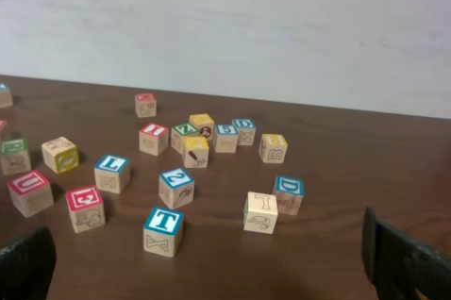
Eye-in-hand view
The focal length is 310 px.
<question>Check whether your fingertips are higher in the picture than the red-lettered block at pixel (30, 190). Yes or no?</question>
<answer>no</answer>
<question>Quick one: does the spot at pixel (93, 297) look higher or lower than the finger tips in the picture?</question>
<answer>lower</answer>
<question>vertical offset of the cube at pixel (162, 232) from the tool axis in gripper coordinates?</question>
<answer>down 11.5 cm</answer>
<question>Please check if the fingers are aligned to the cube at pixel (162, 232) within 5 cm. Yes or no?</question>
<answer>no</answer>
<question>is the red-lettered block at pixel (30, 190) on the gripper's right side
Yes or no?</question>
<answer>no</answer>
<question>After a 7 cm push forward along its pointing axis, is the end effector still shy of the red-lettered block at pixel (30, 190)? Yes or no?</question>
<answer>yes</answer>
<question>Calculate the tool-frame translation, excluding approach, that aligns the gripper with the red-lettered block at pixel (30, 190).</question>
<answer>left 17.4 cm, then down 9.6 cm</answer>
